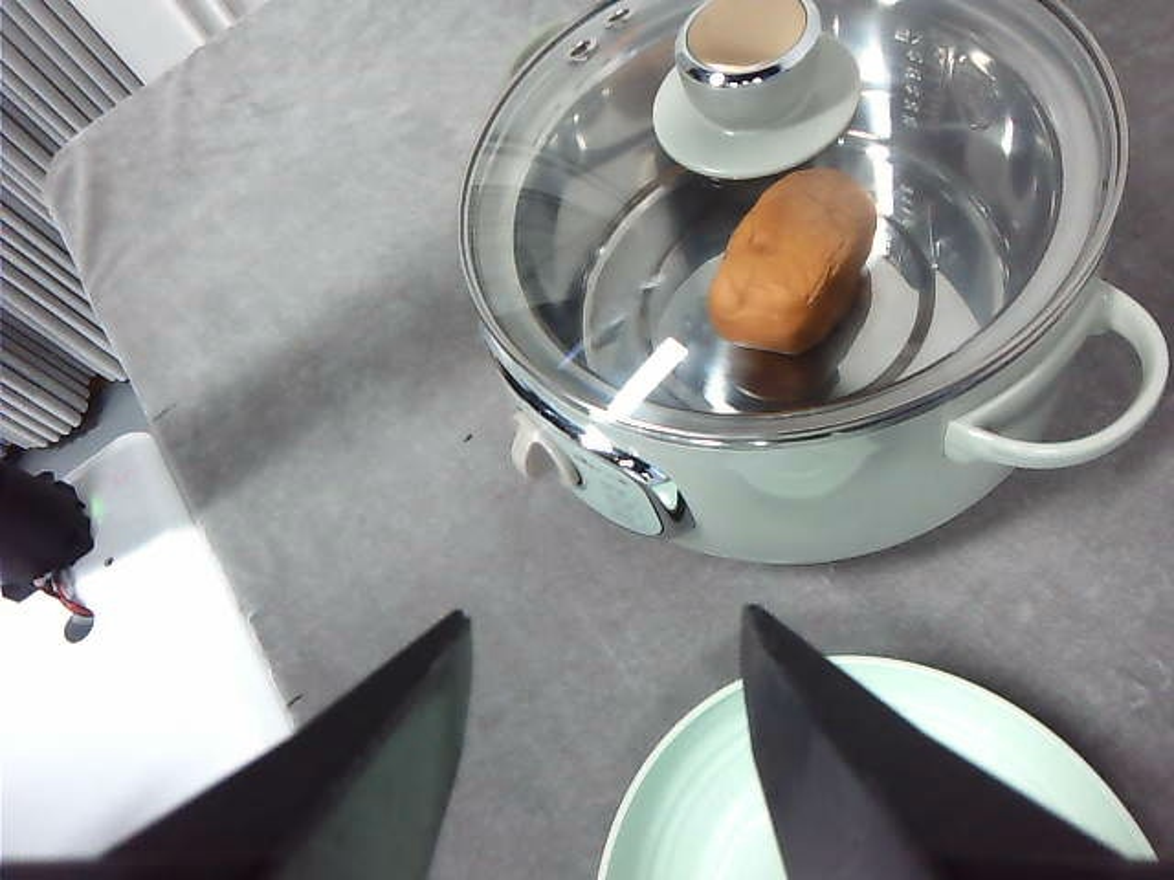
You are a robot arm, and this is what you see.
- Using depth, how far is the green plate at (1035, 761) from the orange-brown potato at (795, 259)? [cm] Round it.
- Straight line: 21 centimetres.
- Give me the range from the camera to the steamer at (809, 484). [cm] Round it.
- Roughly 28 centimetres.
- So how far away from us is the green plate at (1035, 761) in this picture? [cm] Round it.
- 31 centimetres, roughly.
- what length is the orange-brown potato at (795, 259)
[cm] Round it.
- It's 8 centimetres long.
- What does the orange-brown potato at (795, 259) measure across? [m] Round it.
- roughly 0.06 metres
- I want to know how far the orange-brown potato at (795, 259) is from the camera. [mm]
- It's about 335 millimetres away.
